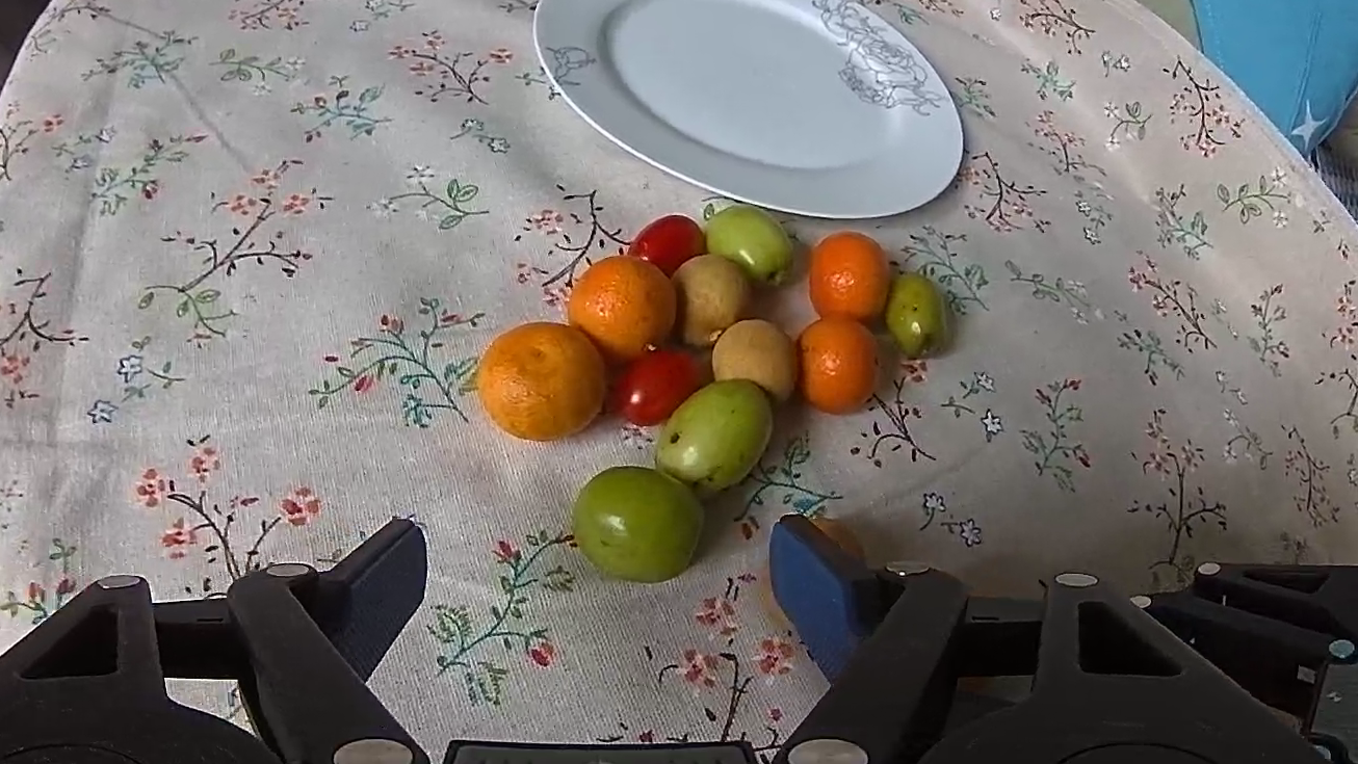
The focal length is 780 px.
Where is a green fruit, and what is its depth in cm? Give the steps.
Pixel: (638, 521)
Endpoints: (573, 508), (698, 539)
Apparent size = √((698 - 573)² + (539 - 508)²) = 129 px
True size ≈ 3.2 cm
Distance from the camera = focal length × true size / apparent size = 780 × 3.2 / 129 = 19.3 cm
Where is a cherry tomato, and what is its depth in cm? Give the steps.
Pixel: (661, 380)
Endpoints: (622, 417), (686, 353)
Apparent size = √((686 - 622)² + (417 - 353)²) = 91 px
True size ≈ 2.6 cm
Distance from the camera = focal length × true size / apparent size = 780 × 2.6 / 91 = 22.3 cm
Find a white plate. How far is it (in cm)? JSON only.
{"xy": [742, 76], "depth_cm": 33.8}
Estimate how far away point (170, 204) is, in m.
0.249
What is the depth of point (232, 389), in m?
0.210
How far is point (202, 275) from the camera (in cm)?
23.4
